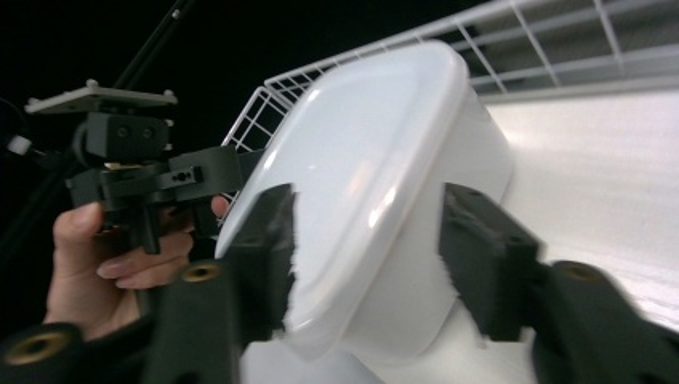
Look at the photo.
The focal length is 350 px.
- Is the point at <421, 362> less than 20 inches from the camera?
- Yep
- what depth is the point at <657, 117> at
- Its depth is about 11.4 inches.
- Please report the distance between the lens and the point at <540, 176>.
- I'd estimate 13.3 inches.
